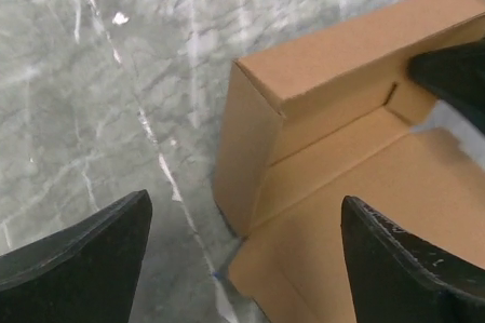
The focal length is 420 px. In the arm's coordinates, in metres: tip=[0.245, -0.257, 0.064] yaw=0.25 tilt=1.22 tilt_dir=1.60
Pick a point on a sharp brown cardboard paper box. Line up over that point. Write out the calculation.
Sharp brown cardboard paper box: pixel (323, 107)
Going straight down, the gripper lands at: (189, 218)
Error right in the picture ≈ 0.052 m
Error up in the picture ≈ 0.054 m
Picture right, in the arm's axes = (cos(yaw), sin(yaw)) = (cos(0.25), sin(0.25)) = (0.969, 0.247)
Picture up, in the arm's axes = (-sin(yaw), cos(yaw)) = (-0.247, 0.969)
Move = error right · picture right + error up · picture up = 0.052 · (0.969, 0.247) + 0.054 · (-0.247, 0.969) = (0.037, 0.065) m
New position = tip + move = (0.245, -0.257) + (0.037, 0.065) = (0.282, -0.192) m
Distance to move = √(0.037² + 0.065²) = 0.075 m
Lined up already (within 0.02 m)? 0.075 ≥ 0.02, so no
